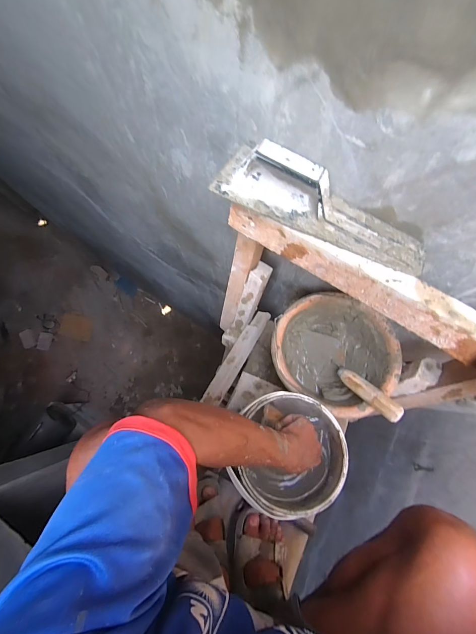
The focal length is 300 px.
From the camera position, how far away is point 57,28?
462 millimetres

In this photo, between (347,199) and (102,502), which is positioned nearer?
(102,502)

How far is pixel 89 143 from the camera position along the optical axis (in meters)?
0.772

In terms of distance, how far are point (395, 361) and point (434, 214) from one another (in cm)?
33.9

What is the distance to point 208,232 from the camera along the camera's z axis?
84.3 cm

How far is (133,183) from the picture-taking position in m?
0.829

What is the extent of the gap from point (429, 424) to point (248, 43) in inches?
45.00

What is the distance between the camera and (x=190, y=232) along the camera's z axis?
90.6 cm

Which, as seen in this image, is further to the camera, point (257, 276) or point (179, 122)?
point (257, 276)

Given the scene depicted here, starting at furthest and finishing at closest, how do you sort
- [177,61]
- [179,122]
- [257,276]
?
1. [257,276]
2. [179,122]
3. [177,61]

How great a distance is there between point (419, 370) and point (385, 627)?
375mm

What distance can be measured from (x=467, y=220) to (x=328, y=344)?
15.75 inches

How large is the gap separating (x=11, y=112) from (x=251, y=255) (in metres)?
0.982

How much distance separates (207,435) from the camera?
1.066ft

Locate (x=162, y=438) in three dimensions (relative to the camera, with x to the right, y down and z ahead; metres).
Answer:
(-0.072, 0.115, 0.288)

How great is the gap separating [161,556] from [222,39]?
49.8cm

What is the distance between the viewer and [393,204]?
386 mm

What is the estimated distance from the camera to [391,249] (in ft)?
1.305

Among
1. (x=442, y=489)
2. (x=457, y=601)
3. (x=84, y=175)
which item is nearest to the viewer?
(x=457, y=601)

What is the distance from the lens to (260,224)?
0.423 m

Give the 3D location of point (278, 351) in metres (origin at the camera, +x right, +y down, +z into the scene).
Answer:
(0.082, 0.070, 0.614)

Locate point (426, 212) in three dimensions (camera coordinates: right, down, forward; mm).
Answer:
(233, -130, 369)
